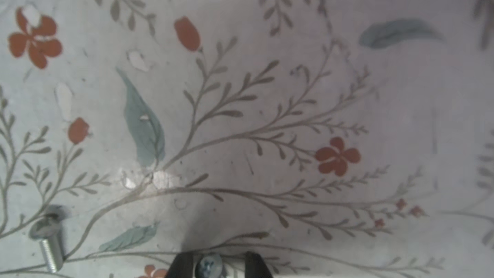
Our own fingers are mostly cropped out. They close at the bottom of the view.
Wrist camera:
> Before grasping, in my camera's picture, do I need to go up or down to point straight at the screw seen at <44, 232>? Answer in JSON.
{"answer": "up"}
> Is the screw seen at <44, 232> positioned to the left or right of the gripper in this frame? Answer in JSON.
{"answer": "left"}
